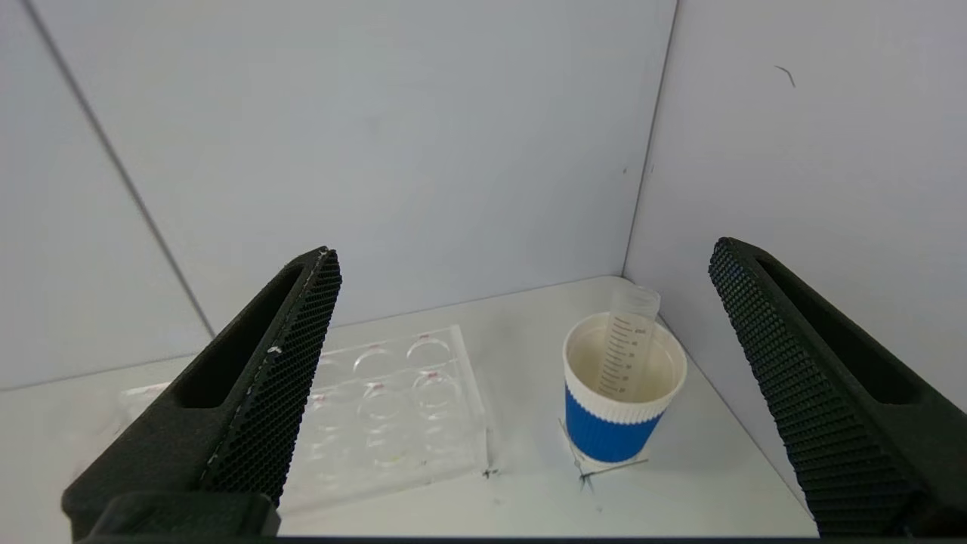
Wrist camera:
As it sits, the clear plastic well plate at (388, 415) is 6.6 cm tall.
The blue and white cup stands 9.1 cm high.
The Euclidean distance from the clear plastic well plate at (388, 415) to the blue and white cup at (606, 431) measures 15.1 cm.
